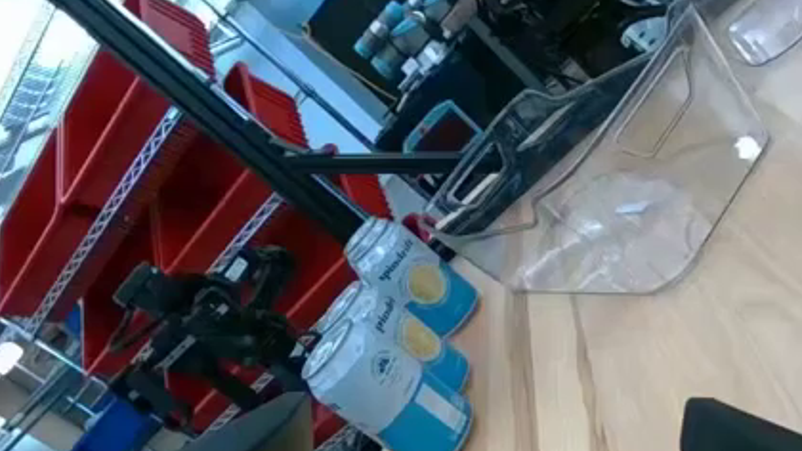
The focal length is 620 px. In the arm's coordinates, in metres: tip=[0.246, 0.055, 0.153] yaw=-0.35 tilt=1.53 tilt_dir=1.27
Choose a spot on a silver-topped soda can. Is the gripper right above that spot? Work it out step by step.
Silver-topped soda can: at (373, 383)
Going straight down, the gripper lands: below the picture
Error right in the picture ≈ -0.159 m
Error up in the picture ≈ 0.276 m
Picture right, in the arm's axes = (cos(yaw), sin(yaw)) = (cos(-0.35), sin(-0.35)) = (0.939, -0.343)
Picture up, in the arm's axes = (-sin(yaw), cos(yaw)) = (0.343, 0.939)
Move = error right * picture right + error up * picture up = -0.159 * (0.939, -0.343) + 0.276 * (0.343, 0.939) = (-0.055, 0.314) m
New position = tip + move = (0.246, 0.055) + (-0.055, 0.314) = (0.191, 0.369) m
Length of the move = sqrt((-0.055)^2 + 0.314^2) = 0.319 m
Lined up (within 0.02 m)? 0.319 >= 0.02, so no
